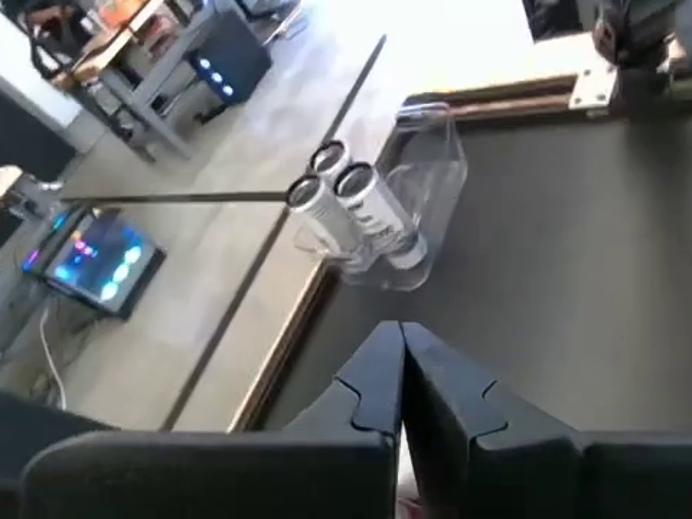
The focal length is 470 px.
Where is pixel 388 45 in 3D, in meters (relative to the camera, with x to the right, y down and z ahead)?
(0.257, -1.289, 2.808)

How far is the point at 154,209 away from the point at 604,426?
3153 mm

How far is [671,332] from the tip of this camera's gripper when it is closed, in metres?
0.447

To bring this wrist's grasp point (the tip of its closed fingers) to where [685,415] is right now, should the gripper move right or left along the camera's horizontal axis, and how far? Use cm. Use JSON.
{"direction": "right", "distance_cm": 28.2}

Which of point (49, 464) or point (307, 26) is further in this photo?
point (307, 26)

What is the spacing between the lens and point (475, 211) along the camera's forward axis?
653 mm

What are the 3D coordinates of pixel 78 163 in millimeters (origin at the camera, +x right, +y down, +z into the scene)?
(-2597, -931, 4573)

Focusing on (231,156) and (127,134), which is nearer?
(231,156)

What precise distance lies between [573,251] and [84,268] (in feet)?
8.631

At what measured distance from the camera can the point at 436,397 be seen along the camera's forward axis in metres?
0.071

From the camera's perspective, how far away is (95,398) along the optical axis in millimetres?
2233

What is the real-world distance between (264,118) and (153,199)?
3.160 ft

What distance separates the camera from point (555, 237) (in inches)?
22.10

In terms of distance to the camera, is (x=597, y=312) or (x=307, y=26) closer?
(x=597, y=312)

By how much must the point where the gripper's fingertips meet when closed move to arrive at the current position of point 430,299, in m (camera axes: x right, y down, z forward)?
(0.097, 0.031, 0.494)

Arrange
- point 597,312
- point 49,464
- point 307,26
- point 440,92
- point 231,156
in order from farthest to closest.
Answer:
point 307,26 → point 231,156 → point 440,92 → point 597,312 → point 49,464

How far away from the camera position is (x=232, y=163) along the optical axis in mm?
2951

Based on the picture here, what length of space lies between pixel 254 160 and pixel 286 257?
950 mm

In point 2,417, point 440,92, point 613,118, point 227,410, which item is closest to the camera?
point 613,118

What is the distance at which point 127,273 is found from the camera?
2665mm

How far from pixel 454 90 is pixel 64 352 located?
2674 mm

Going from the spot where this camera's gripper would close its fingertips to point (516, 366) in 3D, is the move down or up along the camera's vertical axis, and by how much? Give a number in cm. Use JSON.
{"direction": "down", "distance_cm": 9.5}

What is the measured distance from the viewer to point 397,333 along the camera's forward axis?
96 mm

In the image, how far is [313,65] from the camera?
125.94 inches

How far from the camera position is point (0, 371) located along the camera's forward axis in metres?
2.855

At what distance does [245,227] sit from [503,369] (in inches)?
82.33

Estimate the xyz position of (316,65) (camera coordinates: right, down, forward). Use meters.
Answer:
(-0.198, -1.313, 3.172)
